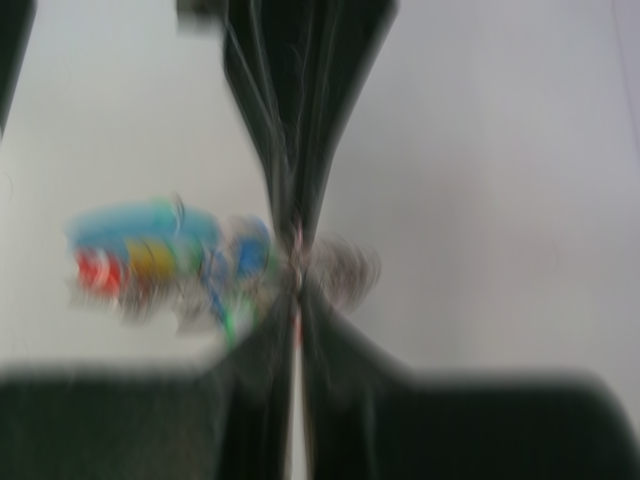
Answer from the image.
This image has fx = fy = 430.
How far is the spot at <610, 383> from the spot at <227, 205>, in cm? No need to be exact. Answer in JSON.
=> {"result_cm": 44}
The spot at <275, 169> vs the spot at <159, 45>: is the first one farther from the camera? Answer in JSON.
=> {"result": false}
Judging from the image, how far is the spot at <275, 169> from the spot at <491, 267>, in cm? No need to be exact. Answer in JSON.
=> {"result_cm": 35}
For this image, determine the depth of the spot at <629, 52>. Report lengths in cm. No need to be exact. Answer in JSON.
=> {"result_cm": 64}
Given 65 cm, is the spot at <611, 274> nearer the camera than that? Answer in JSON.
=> {"result": true}
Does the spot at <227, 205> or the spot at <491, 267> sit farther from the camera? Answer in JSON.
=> {"result": "spot at <491, 267>"}
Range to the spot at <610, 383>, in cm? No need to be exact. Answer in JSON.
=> {"result_cm": 47}
